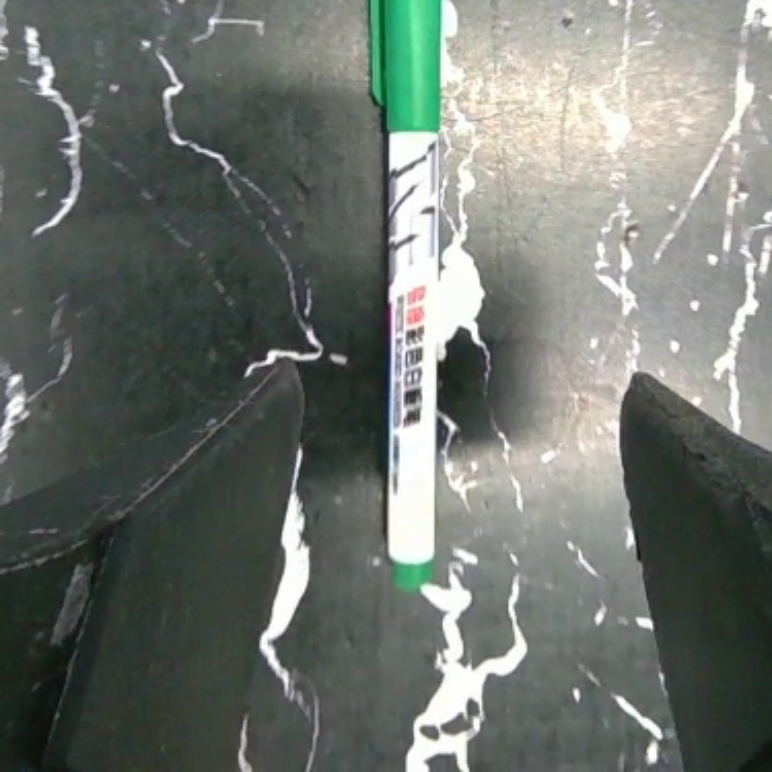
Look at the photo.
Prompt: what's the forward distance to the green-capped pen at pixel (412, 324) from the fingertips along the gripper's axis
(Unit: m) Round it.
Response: 0.02

